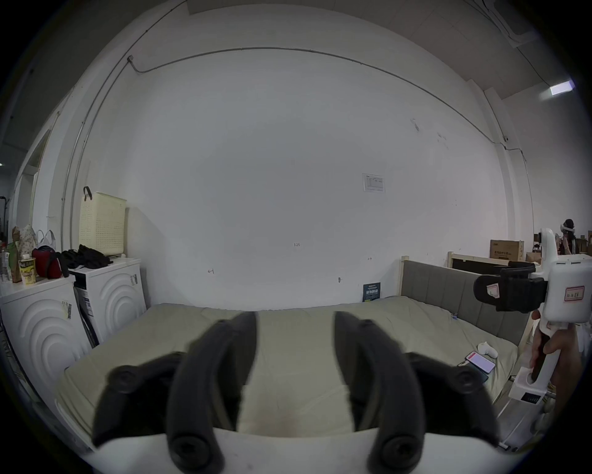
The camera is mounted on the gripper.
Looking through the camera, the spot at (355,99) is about 1.3 metres away.
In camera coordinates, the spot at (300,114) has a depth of 1.3 metres.
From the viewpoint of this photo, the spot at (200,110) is 1.1 metres away.
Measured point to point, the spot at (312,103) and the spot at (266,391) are 1.9 metres apart.
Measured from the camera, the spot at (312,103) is 1.3 metres away.
